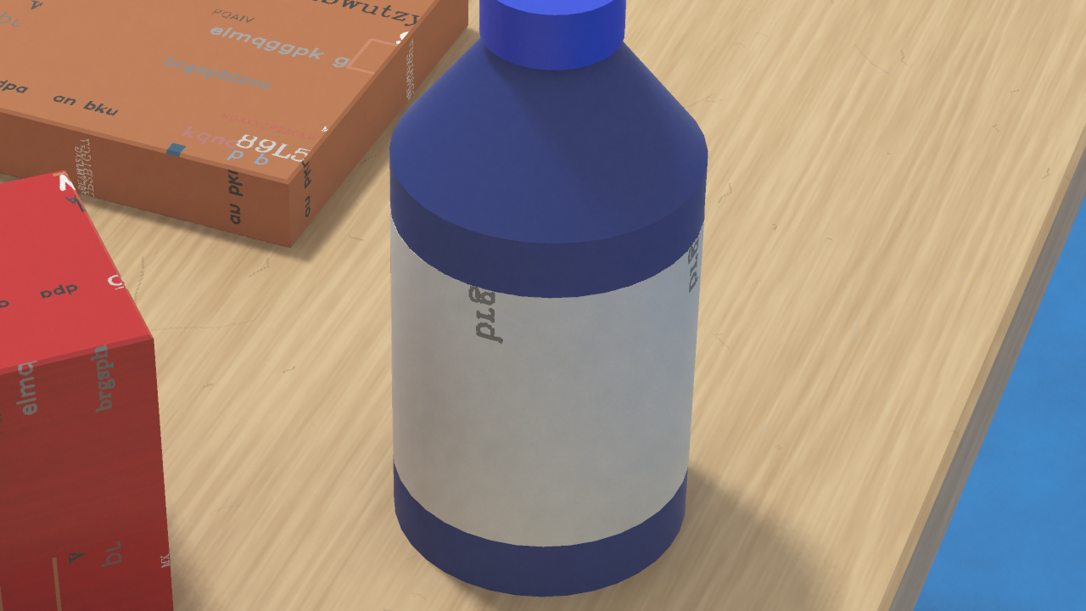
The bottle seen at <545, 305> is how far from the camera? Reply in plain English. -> The camera sees the bottle seen at <545, 305> at a depth of 62.3 cm.
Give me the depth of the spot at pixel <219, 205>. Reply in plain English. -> The spot at pixel <219, 205> appears at a camera distance of 77.4 cm.
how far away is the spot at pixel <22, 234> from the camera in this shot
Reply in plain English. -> From the viewpoint of this photo, the spot at pixel <22, 234> is 64.5 cm away.
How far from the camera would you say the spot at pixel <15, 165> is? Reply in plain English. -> In this image, the depth of the spot at pixel <15, 165> is roughly 79.4 cm.
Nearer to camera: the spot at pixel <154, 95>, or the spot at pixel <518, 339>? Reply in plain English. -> Between the spot at pixel <154, 95> and the spot at pixel <518, 339>, the one that comes first in depth is the spot at pixel <518, 339>.
